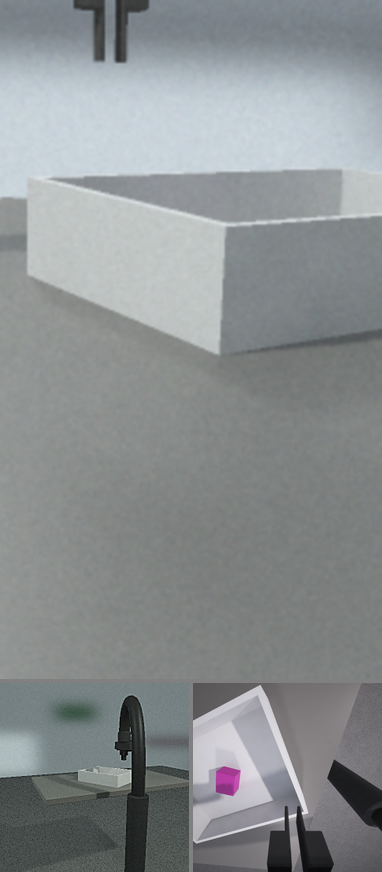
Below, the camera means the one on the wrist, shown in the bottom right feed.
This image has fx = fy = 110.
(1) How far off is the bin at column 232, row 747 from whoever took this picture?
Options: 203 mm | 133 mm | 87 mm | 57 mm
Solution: 203 mm
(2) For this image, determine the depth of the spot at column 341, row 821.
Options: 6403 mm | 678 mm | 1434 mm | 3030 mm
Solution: 1434 mm
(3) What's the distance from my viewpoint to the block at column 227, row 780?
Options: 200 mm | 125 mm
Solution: 200 mm
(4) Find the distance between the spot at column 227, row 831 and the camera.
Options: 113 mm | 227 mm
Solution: 227 mm
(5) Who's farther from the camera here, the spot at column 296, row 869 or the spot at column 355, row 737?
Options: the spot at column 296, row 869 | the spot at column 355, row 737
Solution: the spot at column 296, row 869
